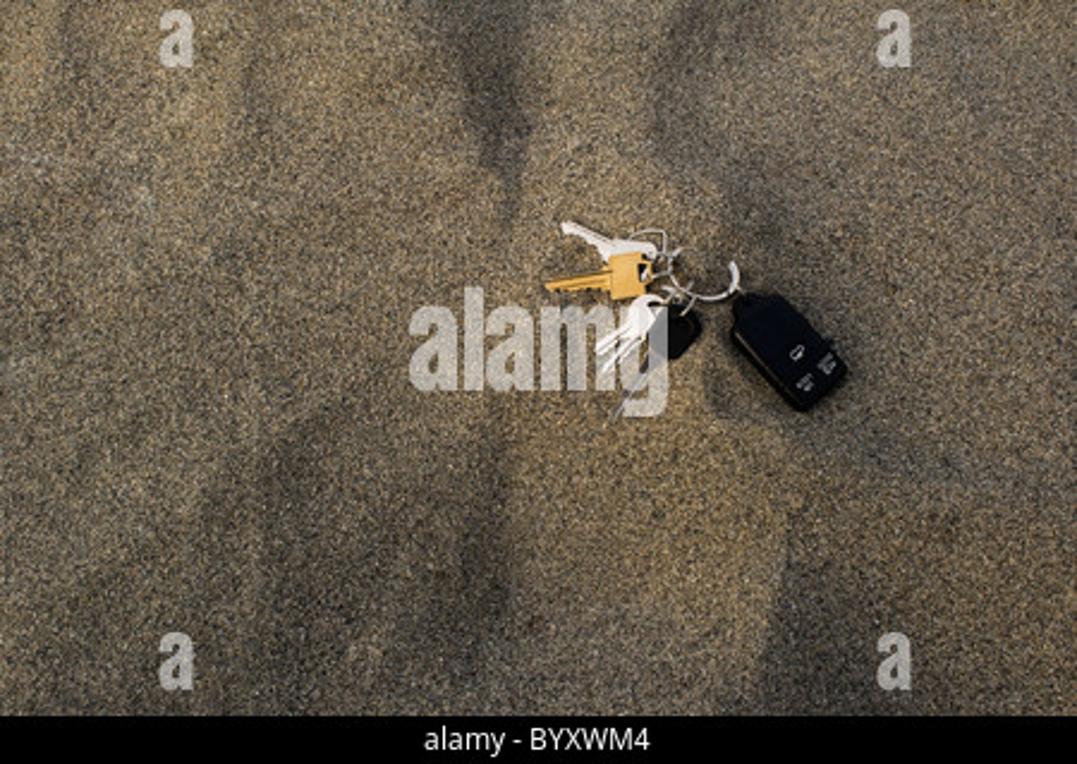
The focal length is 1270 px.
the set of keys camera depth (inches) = 25.3
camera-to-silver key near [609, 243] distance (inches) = 25.7
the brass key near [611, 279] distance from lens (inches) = 25.4
